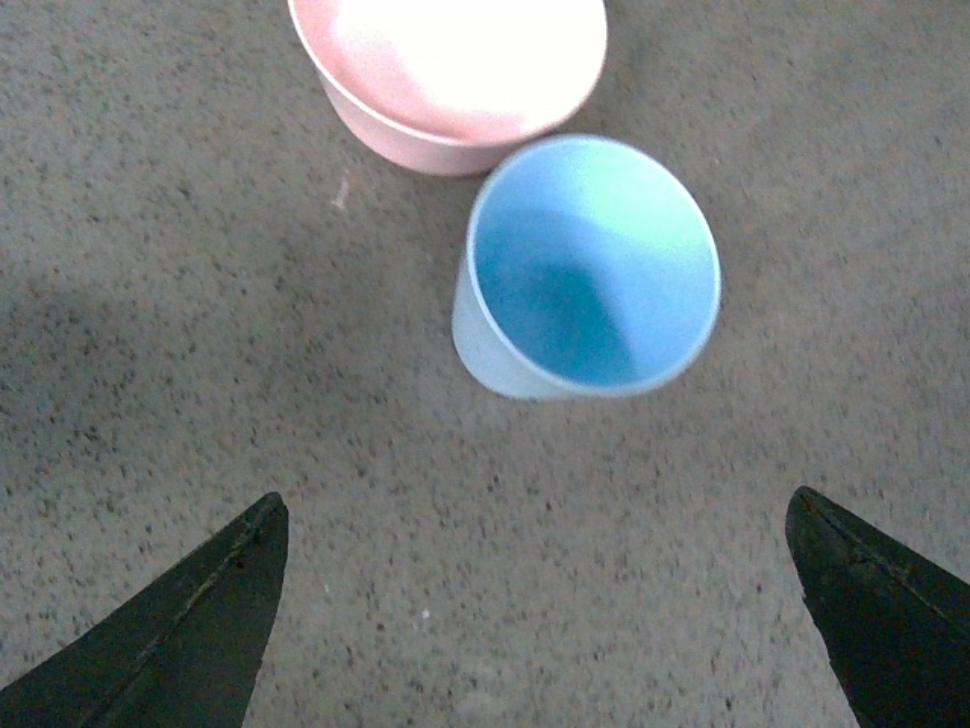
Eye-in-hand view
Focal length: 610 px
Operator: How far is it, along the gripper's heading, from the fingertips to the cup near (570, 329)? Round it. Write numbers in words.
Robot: fifteen centimetres
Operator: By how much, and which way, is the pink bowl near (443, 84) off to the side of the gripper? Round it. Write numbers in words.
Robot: three centimetres to the left
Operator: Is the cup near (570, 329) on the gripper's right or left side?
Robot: right
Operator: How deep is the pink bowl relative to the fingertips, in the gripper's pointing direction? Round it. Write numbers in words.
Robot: twenty-one centimetres
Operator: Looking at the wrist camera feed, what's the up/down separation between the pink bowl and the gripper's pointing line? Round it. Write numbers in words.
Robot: five centimetres up
